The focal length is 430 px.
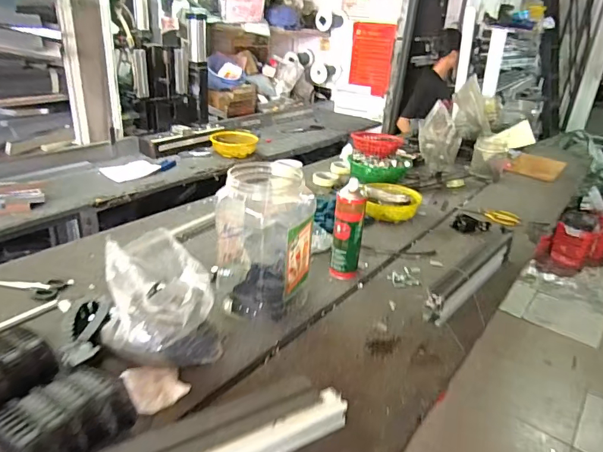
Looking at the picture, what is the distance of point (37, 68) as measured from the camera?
73.18 inches

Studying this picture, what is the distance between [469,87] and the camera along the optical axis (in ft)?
7.396

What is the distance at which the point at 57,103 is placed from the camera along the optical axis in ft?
6.697

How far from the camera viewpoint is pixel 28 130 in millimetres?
1939

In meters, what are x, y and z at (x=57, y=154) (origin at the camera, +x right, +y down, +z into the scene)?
(-1.176, -0.346, 2.075)

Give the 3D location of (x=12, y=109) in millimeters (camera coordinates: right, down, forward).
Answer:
(-1262, -507, 1876)

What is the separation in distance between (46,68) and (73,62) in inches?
4.80

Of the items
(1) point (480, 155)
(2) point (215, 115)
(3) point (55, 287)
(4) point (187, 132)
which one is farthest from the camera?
(2) point (215, 115)

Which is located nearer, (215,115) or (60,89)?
(60,89)

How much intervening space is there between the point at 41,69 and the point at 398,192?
1.624 m

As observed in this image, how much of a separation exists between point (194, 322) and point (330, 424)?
0.852ft

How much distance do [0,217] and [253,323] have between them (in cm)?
119.1

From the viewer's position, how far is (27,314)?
2.737ft

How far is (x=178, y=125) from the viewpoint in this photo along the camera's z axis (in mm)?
2510

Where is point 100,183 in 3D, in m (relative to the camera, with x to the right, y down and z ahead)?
(-0.805, -0.170, 1.718)

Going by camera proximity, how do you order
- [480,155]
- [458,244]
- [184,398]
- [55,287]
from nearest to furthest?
[184,398] < [55,287] < [458,244] < [480,155]

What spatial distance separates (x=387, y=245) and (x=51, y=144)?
5.651 ft

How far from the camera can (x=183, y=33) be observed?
235.7cm

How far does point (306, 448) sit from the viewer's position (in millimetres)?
620

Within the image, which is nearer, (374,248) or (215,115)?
(374,248)

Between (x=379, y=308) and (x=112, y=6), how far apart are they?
1972 millimetres

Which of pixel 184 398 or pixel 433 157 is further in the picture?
pixel 433 157

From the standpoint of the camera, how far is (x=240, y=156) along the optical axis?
2.460 meters
